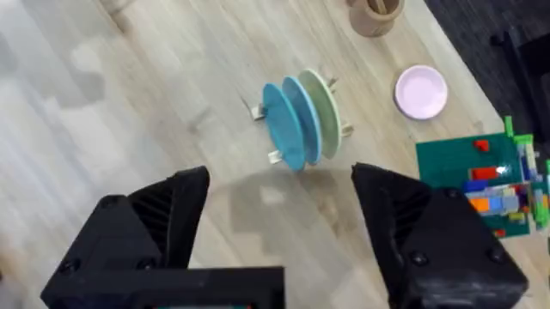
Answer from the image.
> will need to grip the small pink dish, how wide is it
In millimetres, please. A rough figure will do. Return JSON.
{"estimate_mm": 82}
> Between the wooden cup seen at x=375, y=15 and the small pink dish seen at x=420, y=91, how far is it, in millimetres? A rough figure will do. Return JSON.
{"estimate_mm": 134}
